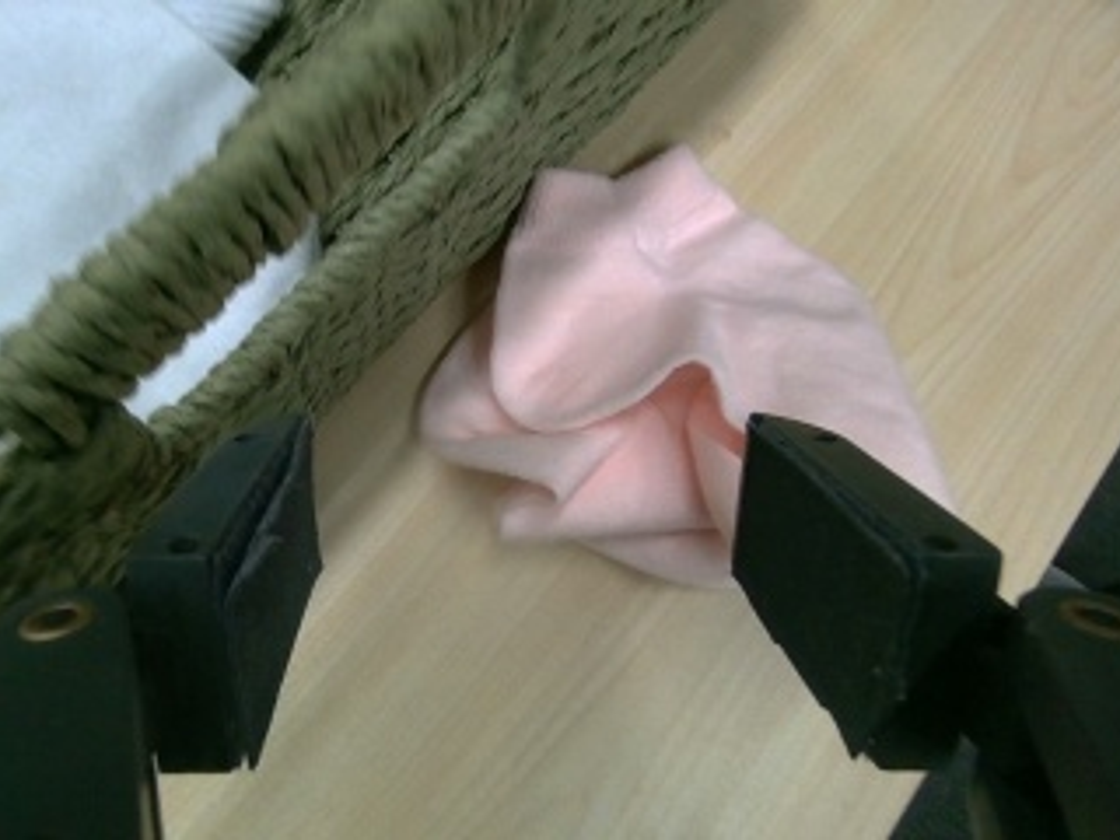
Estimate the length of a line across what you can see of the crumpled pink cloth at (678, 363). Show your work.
Physical size ≈ 12.3 cm
Endpoints: (436, 451), (864, 297)
Apparent size = √((864 - 436)² + (451 - 297)²) = 455 px
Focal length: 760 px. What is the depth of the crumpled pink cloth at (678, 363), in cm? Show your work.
Distance = focal length · physical size / apparent size = 760 · 12.3 / 455 = 20.5 cm
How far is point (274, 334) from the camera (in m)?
0.12
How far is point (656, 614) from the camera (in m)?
0.19
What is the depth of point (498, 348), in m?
0.19
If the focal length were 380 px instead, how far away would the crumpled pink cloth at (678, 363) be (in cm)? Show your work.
Distance = focal length · physical size / apparent size = 380 · 12.3 / 455 = 10.3 cm
